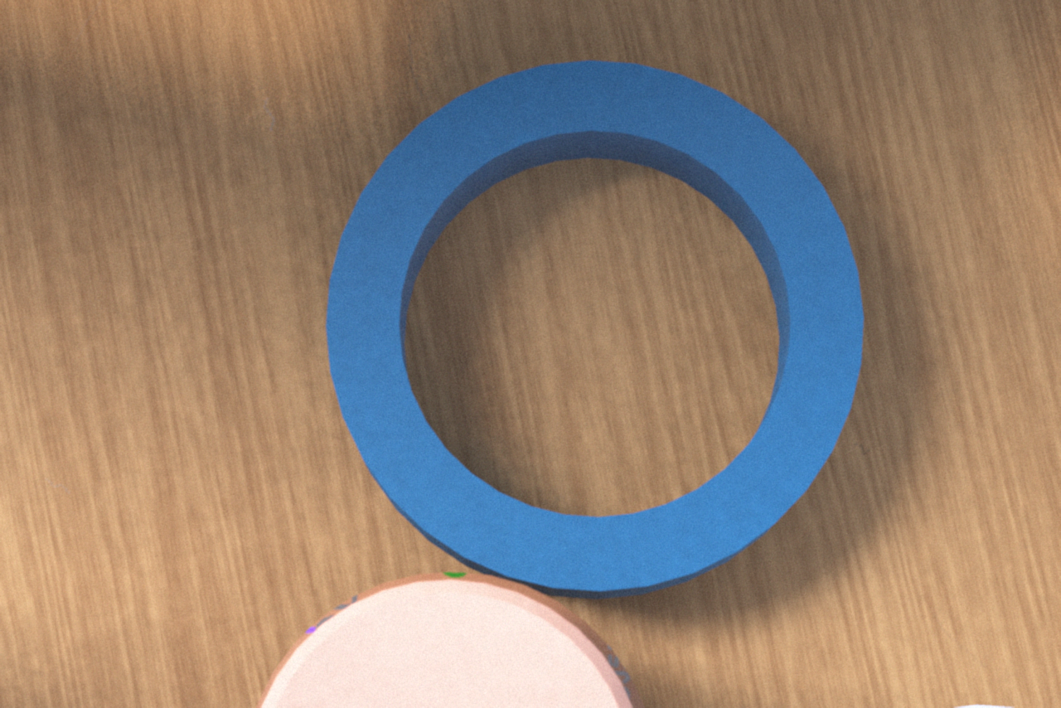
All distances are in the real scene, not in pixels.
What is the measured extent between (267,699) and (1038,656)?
0.654 ft

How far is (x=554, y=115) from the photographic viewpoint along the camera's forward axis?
54.1 centimetres

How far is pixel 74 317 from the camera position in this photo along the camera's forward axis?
0.559 metres

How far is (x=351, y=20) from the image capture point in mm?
569

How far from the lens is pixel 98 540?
1.811 ft

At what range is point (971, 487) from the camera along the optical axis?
55.4 cm

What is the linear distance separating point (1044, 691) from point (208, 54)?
0.213m

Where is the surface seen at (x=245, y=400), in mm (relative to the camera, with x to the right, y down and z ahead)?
(-58, 9, 556)

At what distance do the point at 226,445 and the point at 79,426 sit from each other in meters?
0.030

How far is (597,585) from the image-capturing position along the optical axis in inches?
20.74

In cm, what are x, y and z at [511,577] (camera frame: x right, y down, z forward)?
(-0.4, 4.3, 52.8)

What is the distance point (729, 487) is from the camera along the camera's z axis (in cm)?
53.0

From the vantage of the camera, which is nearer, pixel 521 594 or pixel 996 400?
pixel 521 594

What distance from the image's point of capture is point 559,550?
0.528 meters

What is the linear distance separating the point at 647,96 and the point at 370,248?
62 millimetres

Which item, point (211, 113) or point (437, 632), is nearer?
point (437, 632)

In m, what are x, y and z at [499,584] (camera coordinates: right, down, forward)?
(-0.005, 0.036, 0.427)

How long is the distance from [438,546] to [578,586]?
36 millimetres

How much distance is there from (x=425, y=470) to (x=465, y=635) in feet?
0.410

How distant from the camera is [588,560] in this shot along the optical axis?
1.731ft
